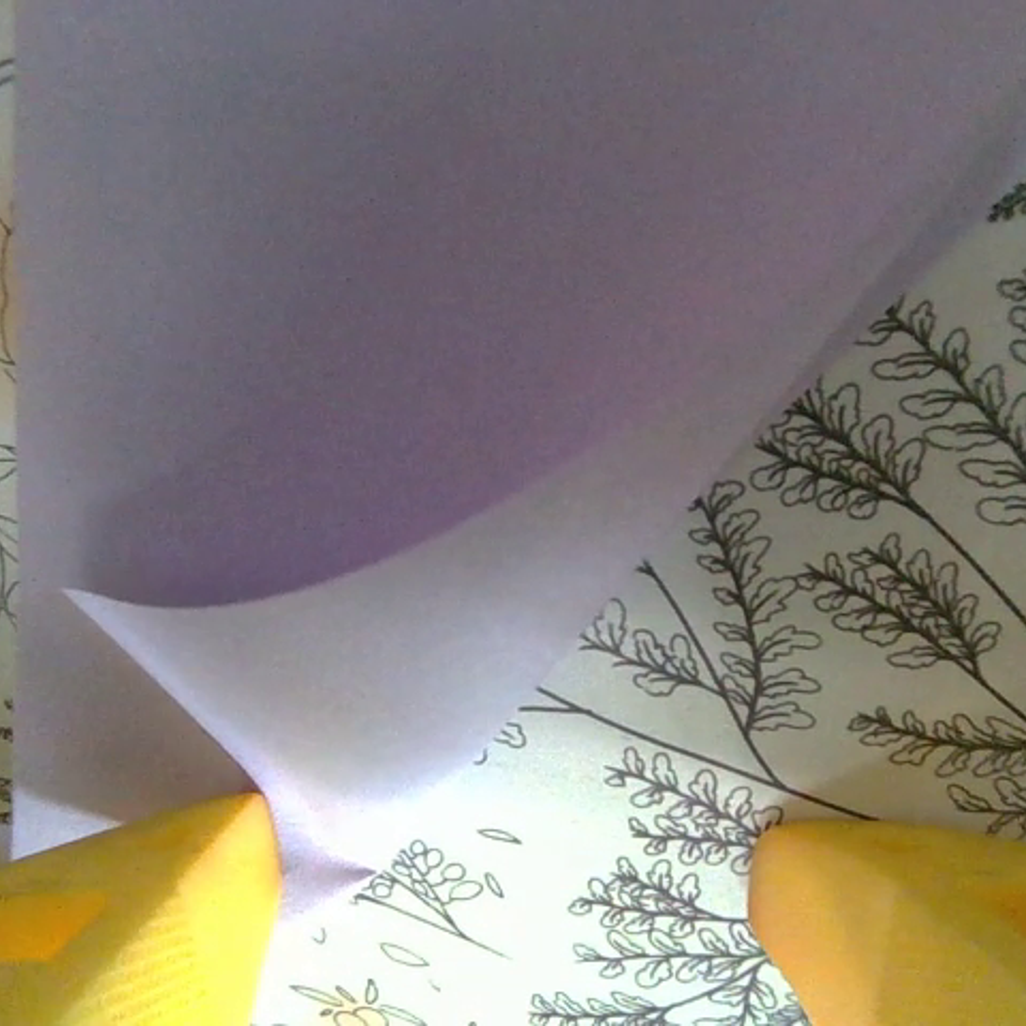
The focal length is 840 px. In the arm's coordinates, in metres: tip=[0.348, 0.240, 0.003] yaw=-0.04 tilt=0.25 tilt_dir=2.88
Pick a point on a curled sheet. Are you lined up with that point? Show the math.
Curled sheet: pixel (413, 298)
Where the gripper would land: (543, 828)
Gap right in the picture ≈ -0.010 m
Gap up in the picture ≈ 0.059 m
Picture right, in the arm's axes = (cos(yaw), sin(yaw)) = (cos(-0.04), sin(-0.04)) = (0.999, -0.040)
Picture up, in the arm's axes = (-sin(yaw), cos(yaw)) = (0.040, 0.999)
Move = gap right · picture right + gap up · picture up = -0.010 · (0.999, -0.040) + 0.059 · (0.040, 0.999) = (-0.008, 0.059) m
New position = tip + move = (0.348, 0.240) + (-0.008, 0.059) = (0.340, 0.299) m
Length of the move = √((-0.008)² + 0.059²) = 0.060 m
Lined up (within 0.02 m)? 0.060 ≥ 0.02, so no
